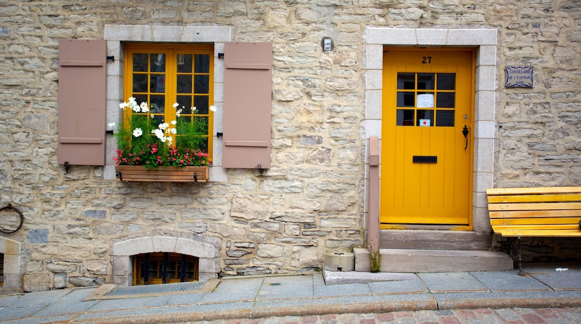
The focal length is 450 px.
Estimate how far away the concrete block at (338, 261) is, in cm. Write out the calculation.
Opposite edges: (323, 262), (354, 261)
Real size ~ 32.8 cm
Apparent size = sqrt((354 - 323)**2 + (262 - 261)**2) = 31 px
Depth = focal length * real size / apparent size = 450 * 32.8 / 31 = 476.1 cm
